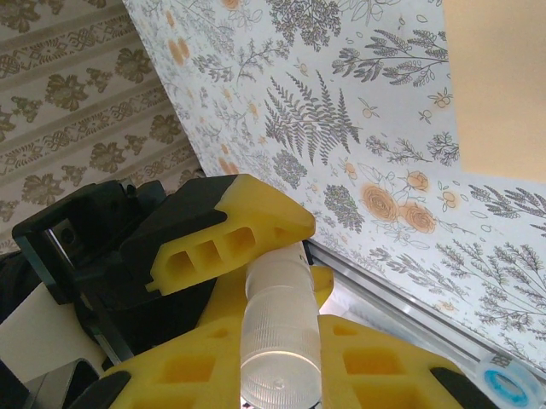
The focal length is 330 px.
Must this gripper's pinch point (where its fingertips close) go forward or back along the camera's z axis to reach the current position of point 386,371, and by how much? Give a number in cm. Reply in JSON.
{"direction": "back", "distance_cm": 2.0}

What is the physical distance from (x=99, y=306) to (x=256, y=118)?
327mm

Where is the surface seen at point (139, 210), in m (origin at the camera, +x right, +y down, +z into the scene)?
(-0.065, 0.003, 0.158)

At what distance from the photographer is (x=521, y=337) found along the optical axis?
0.851 ft

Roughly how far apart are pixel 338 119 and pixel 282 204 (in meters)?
0.183

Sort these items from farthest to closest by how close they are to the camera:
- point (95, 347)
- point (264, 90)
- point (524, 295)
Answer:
point (264, 90) → point (524, 295) → point (95, 347)

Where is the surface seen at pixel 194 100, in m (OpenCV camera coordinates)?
(-0.133, -0.172, 0.550)

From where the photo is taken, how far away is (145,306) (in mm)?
139

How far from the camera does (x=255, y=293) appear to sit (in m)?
0.104

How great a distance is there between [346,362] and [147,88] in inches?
29.38

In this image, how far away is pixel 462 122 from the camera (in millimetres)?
201

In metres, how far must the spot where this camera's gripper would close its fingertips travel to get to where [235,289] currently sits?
0.064

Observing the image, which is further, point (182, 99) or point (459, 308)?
point (182, 99)

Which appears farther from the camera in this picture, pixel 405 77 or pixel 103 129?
pixel 103 129

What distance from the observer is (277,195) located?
0.447 feet

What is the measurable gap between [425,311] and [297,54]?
28.5 cm

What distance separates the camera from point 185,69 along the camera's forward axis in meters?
0.506

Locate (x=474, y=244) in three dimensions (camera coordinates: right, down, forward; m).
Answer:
(0.148, 0.030, 0.246)

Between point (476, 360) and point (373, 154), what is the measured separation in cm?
23.0

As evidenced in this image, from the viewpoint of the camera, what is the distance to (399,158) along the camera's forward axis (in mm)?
259

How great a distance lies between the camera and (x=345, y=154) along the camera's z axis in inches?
12.29

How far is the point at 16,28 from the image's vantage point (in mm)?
557

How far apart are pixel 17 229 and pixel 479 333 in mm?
346

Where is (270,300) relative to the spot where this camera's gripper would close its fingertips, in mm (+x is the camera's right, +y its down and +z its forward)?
(-3, -8, 2)

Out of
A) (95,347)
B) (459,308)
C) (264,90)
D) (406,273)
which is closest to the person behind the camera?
(95,347)

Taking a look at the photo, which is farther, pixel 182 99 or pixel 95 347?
pixel 182 99

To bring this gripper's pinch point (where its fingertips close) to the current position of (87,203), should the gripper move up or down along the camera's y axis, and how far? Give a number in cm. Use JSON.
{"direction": "up", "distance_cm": 3.6}
